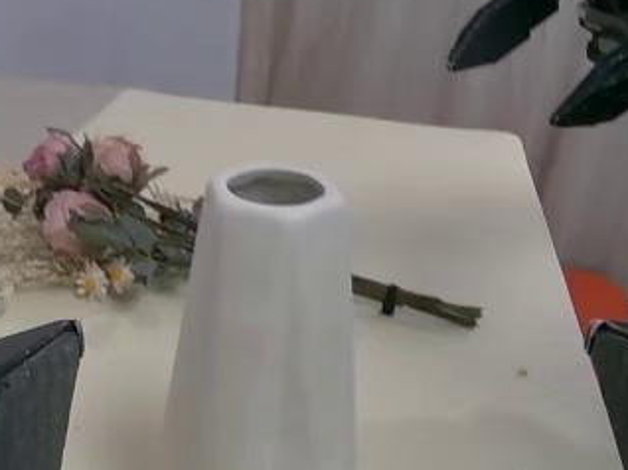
Q: Can you tell how far the point at (125,214) is from the camera? Give it in inches. Roughly is fine.
A: 18
Q: Can you tell how far the point at (542,419) is from the camera? Give it in inches. Roughly is fine.
A: 15
Q: Can you tell how far the point at (474,419) is from the camera? Give it in inches. Roughly is fine.
A: 15
Q: Can you tell how far the point at (350,411) is from the camera? Give it in inches. Roughly is fine.
A: 10
